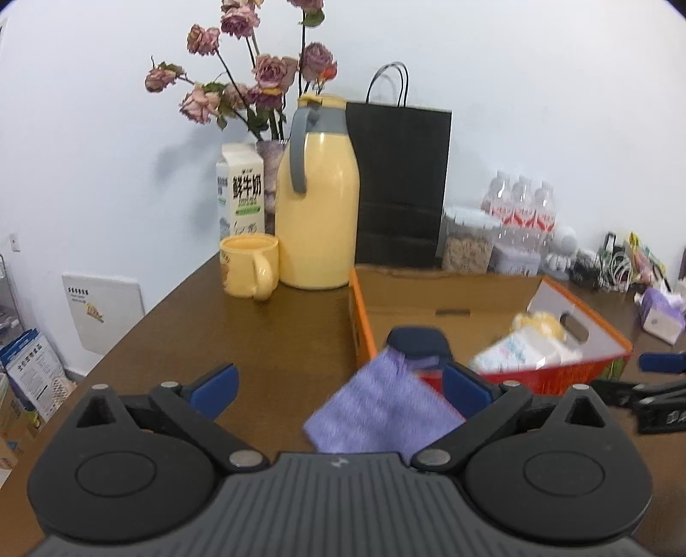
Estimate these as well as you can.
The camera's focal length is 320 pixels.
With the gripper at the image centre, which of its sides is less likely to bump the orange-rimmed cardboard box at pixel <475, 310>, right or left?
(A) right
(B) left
B

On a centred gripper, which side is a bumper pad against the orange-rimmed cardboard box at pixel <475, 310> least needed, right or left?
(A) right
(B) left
B

